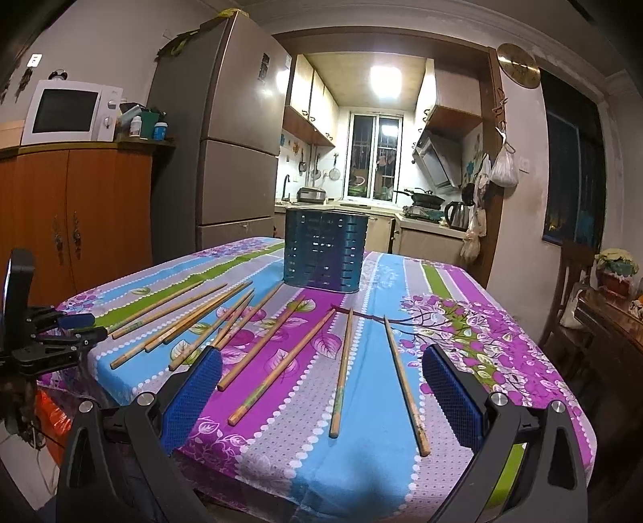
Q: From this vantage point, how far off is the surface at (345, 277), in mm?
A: 435 mm.
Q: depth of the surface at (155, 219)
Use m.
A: 0.973 m.
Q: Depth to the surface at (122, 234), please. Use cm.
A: 73.3 cm.
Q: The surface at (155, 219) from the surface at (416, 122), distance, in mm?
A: 3089 mm.
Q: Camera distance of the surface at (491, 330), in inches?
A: 12.6 in.
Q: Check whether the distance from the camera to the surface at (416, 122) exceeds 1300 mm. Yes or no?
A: Yes.
